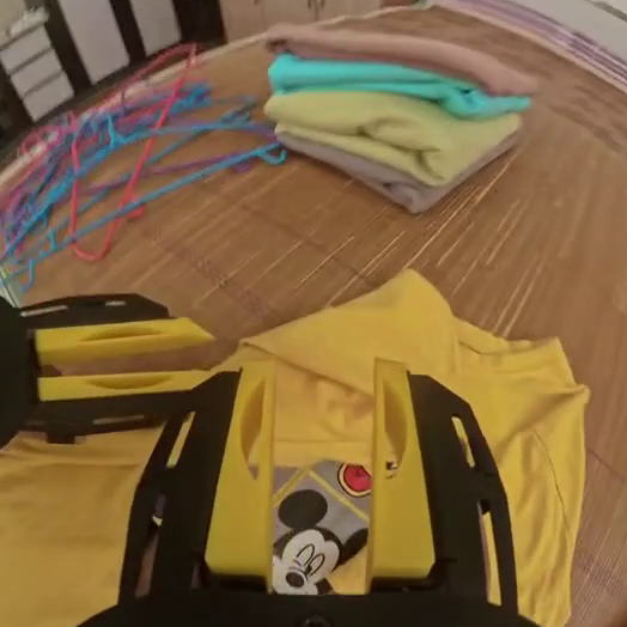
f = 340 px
Which has the larger depth value, point 370,138 or point 287,557? Answer in a sentence. -> Of point 370,138 and point 287,557, the one farther from the camera is point 370,138.
Find the distance between point 370,138 and point 176,212. Measure in mm. Answer in a sentence. -> Going straight from point 370,138 to point 176,212 covers 269 mm.
Distance from point 225,305 to point 533,138? Measure in mm. Answer in a sentence. -> Point 533,138 and point 225,305 are 698 mm apart.
how far is it point 287,557 to point 64,198
Measure in mm. Answer in a sentence. -> Point 287,557 and point 64,198 are 588 mm apart.
So how far away from us is point 561,198 in this picture? Measure in mm. Answer in a sentence. -> Point 561,198 has a depth from the camera of 475 mm.
By how much does the camera's distance to point 533,138 exceed its distance to point 64,198? Measure in mm. Answer in a sentence. -> The distance from the camera to point 533,138 exceeds that to point 64,198 by 131 mm.
State how much farther from the camera point 176,212 is than point 225,305. Measure in mm. Answer in a sentence. -> Compared with point 225,305, point 176,212 is farther from the lens by 75 mm.
